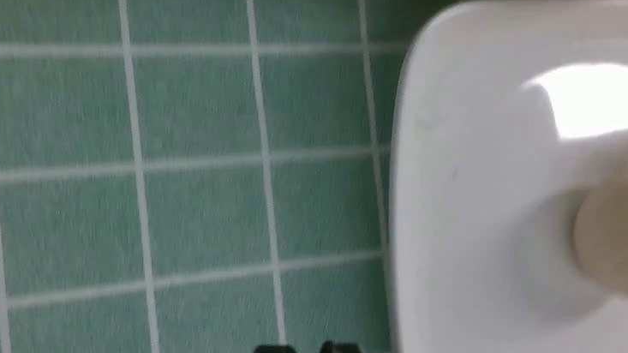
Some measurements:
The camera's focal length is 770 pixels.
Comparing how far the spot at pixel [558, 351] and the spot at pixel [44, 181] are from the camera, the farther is the spot at pixel [558, 351].
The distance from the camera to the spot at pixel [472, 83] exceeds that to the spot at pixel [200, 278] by 0.043 m.
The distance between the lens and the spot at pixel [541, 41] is 0.334 m.
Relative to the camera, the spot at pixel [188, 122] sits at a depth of 0.281 m.
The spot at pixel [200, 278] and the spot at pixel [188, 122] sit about 0.057 m from each other.
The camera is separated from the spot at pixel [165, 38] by 0.279 m.
